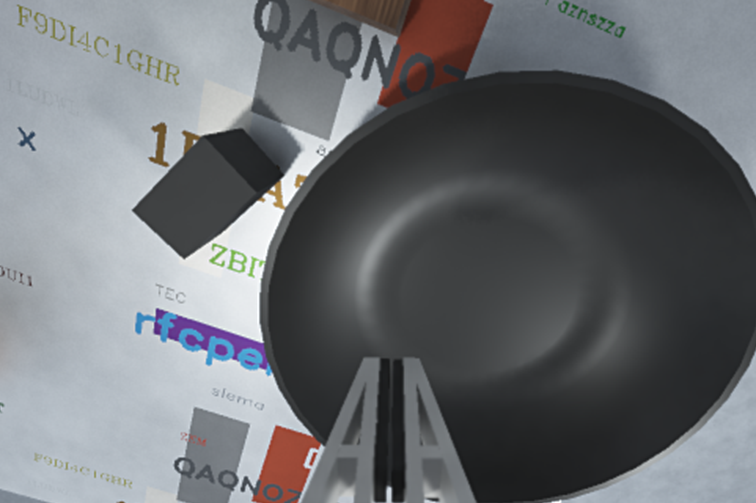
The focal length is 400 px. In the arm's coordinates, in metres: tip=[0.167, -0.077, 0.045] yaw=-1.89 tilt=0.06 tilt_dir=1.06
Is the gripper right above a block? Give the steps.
Block: at (208, 190)
Where the gripper would land: (404, 261)
Error right in the image ≈ -0.063 m
Error up in the image ≈ 0.032 m
Image right, in the arm's axes = (cos(yaw), sin(yaw)) = (cos(-1.89), sin(-1.89)) = (-0.314, -0.949)
Image up, in the arm's axes = (-sin(yaw), cos(yaw)) = (0.949, -0.314)
Move = error right × image right + error up × image up = -0.063 × (-0.314, -0.949) + 0.032 × (0.949, -0.314) = (0.050, 0.050) m
Target = tip + move = (0.167, -0.077) + (0.050, 0.050) = (0.217, -0.027) m
Length of the move = √(0.050² + 0.050²) = 0.071 m
Lined up (within 0.02 m)? 0.071 ≥ 0.02, so no
